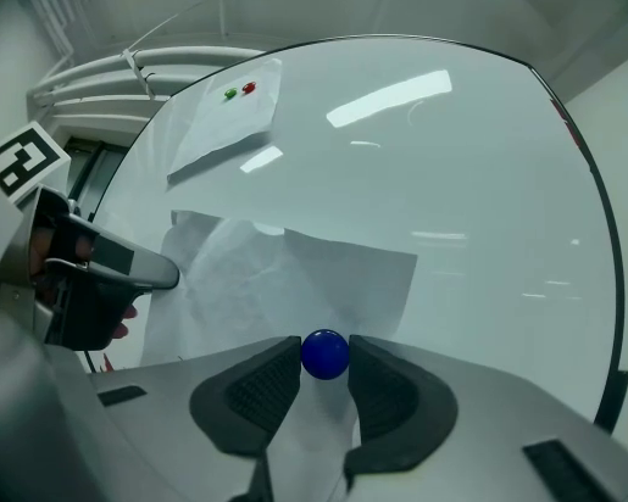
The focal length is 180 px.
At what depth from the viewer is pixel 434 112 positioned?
0.153 metres

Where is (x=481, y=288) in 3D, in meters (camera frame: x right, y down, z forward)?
(0.119, 0.028, 0.102)

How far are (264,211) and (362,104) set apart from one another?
17.7cm

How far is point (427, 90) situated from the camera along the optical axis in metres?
0.165

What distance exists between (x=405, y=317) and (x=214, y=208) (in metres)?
0.218

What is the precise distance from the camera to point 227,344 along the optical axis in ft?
0.481

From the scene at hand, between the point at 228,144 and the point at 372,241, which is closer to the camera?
the point at 372,241

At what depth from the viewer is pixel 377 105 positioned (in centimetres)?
17.7

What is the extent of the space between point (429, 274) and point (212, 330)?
0.598 feet

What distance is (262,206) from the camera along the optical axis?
6.93 inches

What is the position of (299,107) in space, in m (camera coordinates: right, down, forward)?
(-0.023, -0.195, 0.213)

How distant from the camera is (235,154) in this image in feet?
0.716

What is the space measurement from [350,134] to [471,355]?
0.735 feet

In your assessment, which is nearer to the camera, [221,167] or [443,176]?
[443,176]

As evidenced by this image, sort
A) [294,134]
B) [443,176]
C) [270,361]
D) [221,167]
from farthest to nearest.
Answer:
[221,167] > [294,134] > [443,176] > [270,361]

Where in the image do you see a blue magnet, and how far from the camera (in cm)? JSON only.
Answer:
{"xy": [326, 353], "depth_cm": 10.1}

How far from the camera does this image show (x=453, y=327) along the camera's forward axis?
0.101 metres

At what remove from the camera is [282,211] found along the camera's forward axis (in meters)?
0.167
